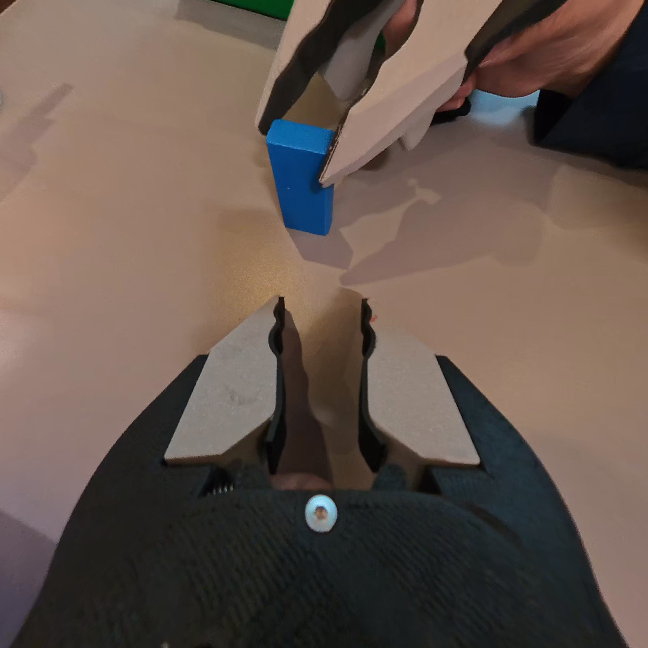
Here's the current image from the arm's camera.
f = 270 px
What is the Euclidean distance between the surface at (x=271, y=442) and the surface at (x=444, y=382) (cm)? Round it. Answer: approx. 5cm
What is the Euclidean distance between the surface at (x=68, y=297) and the surface at (x=477, y=87) (cm)? Round it. Answer: approx. 29cm
What is the Euclidean distance between the surface at (x=335, y=206) and the surface at (x=604, y=516) (cm)? Round it. Answer: approx. 22cm
